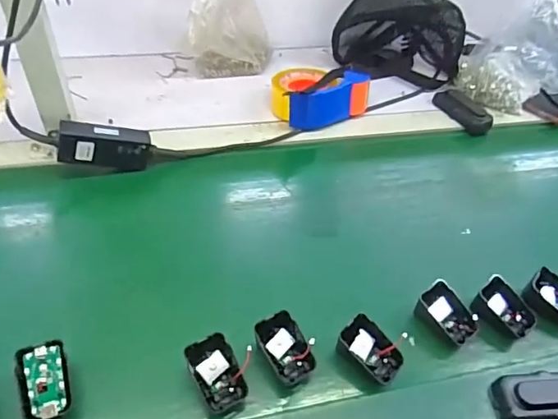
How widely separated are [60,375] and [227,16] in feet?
1.928

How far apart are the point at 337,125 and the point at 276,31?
0.350 metres

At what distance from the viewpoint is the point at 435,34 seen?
94.3 centimetres

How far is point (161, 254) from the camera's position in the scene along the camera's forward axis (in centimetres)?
69.5

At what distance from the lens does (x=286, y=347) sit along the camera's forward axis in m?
0.512

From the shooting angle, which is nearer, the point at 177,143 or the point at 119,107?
the point at 177,143

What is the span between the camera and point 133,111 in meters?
0.802

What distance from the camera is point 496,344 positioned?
22.05 inches

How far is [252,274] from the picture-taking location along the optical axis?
0.677 meters

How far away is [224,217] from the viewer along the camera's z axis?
0.700 meters

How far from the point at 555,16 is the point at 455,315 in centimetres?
52.3

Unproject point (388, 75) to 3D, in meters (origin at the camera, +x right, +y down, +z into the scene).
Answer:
(0.211, -0.259, 0.937)

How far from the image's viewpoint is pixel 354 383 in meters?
0.521

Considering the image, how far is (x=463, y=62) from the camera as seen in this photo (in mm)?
911

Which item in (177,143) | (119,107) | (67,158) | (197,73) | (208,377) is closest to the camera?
(208,377)

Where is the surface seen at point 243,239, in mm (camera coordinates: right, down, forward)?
(-50, 42, 687)

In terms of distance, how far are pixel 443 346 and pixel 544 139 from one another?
51.6cm

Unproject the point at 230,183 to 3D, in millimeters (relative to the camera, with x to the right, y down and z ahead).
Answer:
(-71, -38, 715)

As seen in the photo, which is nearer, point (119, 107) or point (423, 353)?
point (423, 353)

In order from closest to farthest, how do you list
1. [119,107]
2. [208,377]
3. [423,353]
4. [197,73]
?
[208,377] → [423,353] → [119,107] → [197,73]

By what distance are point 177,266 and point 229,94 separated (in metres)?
0.328

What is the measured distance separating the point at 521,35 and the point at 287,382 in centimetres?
68.3
